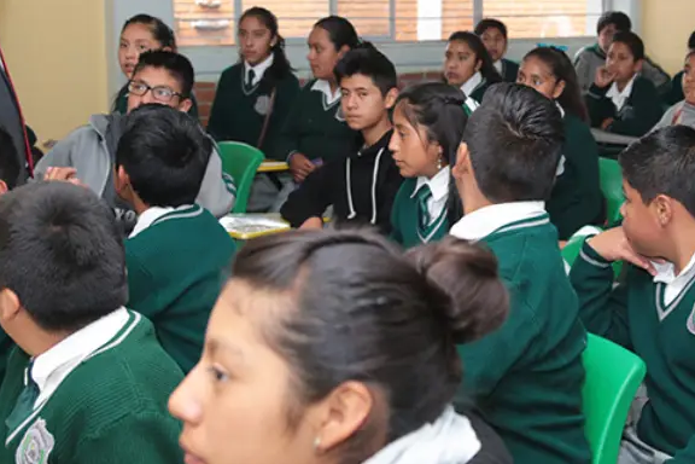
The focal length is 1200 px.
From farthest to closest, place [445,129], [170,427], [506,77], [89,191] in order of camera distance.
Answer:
[506,77]
[445,129]
[89,191]
[170,427]

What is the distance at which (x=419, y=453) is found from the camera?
96cm

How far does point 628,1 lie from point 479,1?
1.17 metres

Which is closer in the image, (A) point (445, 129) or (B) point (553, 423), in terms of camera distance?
(B) point (553, 423)

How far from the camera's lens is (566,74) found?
5.02 meters

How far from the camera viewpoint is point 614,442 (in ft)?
6.62

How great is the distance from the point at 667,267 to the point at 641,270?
0.32 feet

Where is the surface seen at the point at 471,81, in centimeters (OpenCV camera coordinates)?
(62, -75, 595)

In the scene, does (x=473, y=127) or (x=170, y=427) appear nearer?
(x=170, y=427)

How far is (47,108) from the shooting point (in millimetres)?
6385

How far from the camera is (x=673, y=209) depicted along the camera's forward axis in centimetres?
228

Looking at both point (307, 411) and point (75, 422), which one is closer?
point (307, 411)

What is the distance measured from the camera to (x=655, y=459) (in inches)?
90.4

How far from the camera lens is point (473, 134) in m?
2.40

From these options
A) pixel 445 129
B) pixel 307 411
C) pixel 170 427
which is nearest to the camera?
pixel 307 411

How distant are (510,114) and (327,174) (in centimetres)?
200

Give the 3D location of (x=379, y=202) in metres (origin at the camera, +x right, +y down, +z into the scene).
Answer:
(0.11, -0.10, 4.20)

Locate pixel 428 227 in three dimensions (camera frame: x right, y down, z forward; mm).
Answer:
(235, -12, 3445)

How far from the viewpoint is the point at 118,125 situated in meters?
4.06

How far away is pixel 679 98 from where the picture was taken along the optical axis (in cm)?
737

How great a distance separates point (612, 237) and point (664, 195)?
294mm

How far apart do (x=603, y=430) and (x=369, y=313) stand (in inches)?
44.2

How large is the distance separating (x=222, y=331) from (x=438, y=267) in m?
0.20
